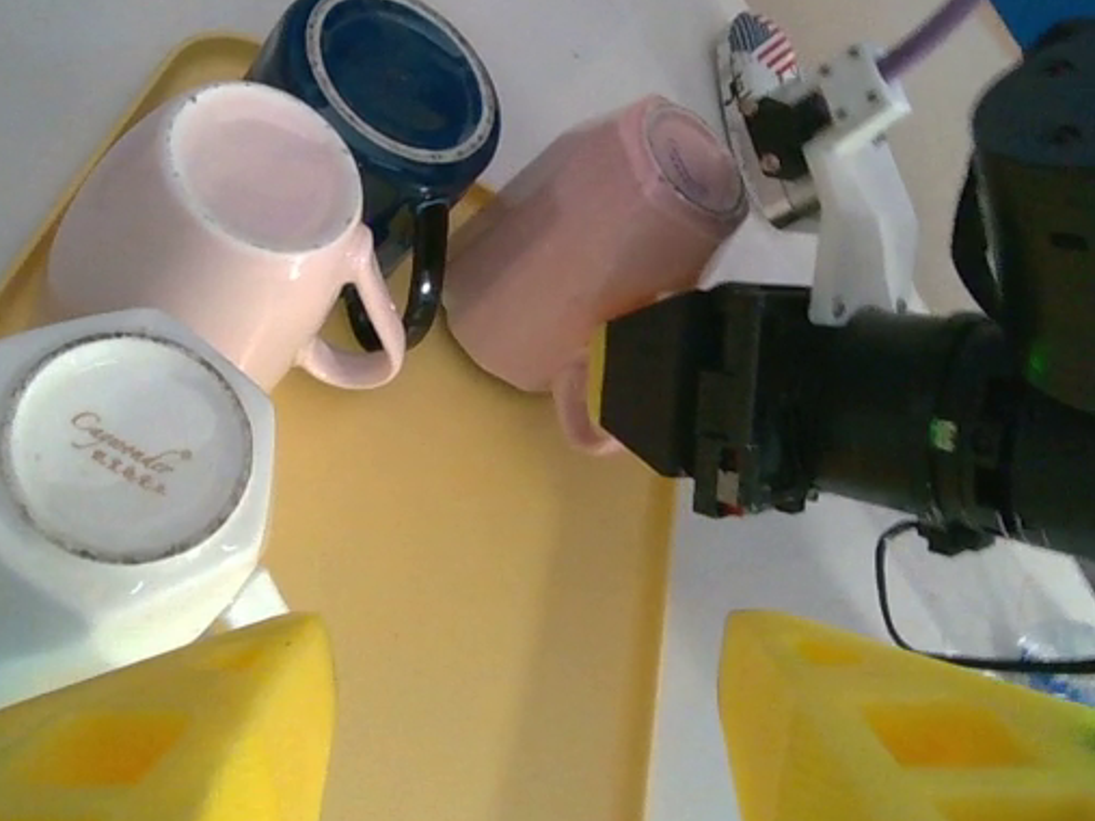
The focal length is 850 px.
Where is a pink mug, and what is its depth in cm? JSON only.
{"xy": [614, 221], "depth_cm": 28.4}
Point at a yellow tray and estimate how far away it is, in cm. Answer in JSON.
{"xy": [480, 564], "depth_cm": 32.3}
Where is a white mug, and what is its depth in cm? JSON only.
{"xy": [76, 480], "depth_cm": 15.7}
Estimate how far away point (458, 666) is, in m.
0.301
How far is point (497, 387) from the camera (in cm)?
36.2
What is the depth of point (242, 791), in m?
0.066
